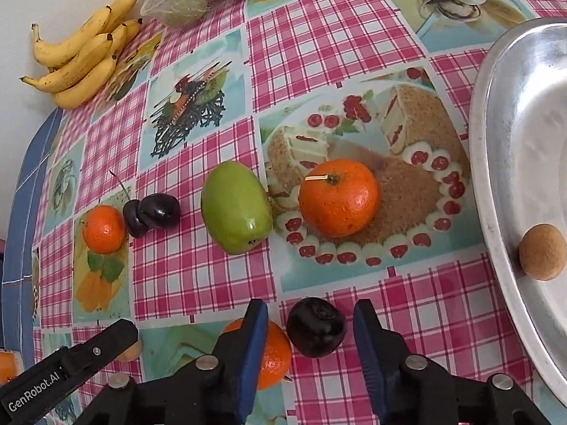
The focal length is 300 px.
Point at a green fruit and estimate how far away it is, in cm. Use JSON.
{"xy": [235, 204], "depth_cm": 13.9}
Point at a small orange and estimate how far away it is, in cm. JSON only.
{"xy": [104, 232], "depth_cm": 18.9}
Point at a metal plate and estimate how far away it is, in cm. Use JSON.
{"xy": [542, 106], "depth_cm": 12.0}
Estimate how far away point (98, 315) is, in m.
0.21
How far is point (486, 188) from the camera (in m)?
0.10
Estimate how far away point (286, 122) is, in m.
0.18
